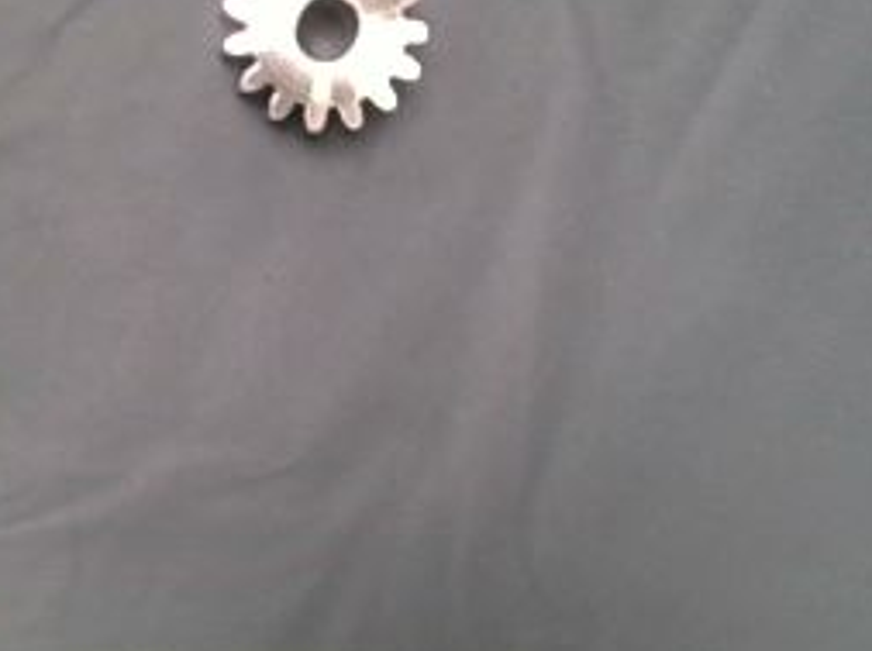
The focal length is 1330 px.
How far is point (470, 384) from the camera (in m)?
0.369
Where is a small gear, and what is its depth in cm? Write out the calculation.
Location: (329, 36)
Endpoints: (236, 27), (425, 27)
Apparent size = 425 - 236 = 189 px
Real size ~ 4.7 cm
Depth = focal length * real size / apparent size = 1330 * 4.7 / 189 = 33.1 cm
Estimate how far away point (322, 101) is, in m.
0.332
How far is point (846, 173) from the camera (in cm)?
37.3
